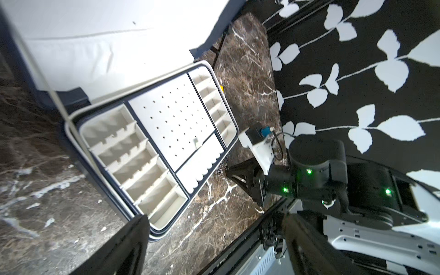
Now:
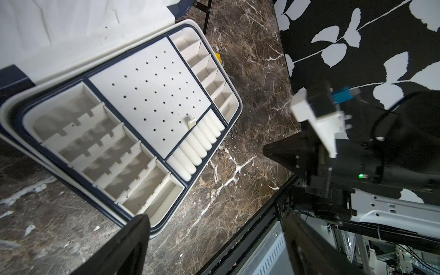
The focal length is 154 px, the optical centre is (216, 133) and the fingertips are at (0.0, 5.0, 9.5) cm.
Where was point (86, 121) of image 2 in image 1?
[121, 134]
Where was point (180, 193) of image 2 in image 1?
[183, 203]
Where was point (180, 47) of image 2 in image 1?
[195, 81]
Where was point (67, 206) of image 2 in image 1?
[83, 205]
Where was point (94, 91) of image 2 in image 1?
[130, 111]
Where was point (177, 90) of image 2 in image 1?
[190, 116]
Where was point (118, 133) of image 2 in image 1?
[142, 146]
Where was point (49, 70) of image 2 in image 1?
[102, 92]
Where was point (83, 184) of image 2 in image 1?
[113, 185]
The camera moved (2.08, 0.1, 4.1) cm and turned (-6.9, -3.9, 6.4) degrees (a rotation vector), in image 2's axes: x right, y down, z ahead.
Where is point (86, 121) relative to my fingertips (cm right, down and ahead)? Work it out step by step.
Same point in image 1: (121, 134)
Lens distortion: small
Without the rotation = (121, 134) rotated by (6.9, 3.9, -6.4) degrees = (134, 125)
Parallax in x = 134 - 86 = 48 px
Pixels from centre = 134 - 216 = -82 px
Depth = (focal length * move right - pixels from centre * move ahead) / parallax = (154 * 2.08 - (-82) * 4.1) / 48 = (320.32 - (-336.2)) / 48 = 656.52 / 48 = 13.7 cm
Right of the camera = (x - centre x) * depth / focal length = (86 - 216) * 13.7 / 154 = -11.6 cm
Down from the camera = (y - centre y) * depth / focal length = (121 - 133) * 13.7 / 154 = -1.1 cm
From the fingertips = (right, down, depth) - fingertips = (-11.6, -1.1, 13.7) - (0.0, 5.0, 9.5) = (-11.6, -6.1, 4.2) cm
Between the fingers? no
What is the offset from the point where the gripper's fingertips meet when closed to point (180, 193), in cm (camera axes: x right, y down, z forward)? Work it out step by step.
Same point in image 1: (183, 203)
Lens distortion: small, but non-square pixels can throw off triangulation
Depth by eye: about 18.0 cm
Right of the camera: about -4.1 cm
Down from the camera: about 6.6 cm
From the fingertips = (right, down, depth) - fingertips = (-4.1, 6.6, 18.0) - (0.0, 5.0, 9.5) = (-4.1, 1.6, 8.5) cm
Between the fingers? no
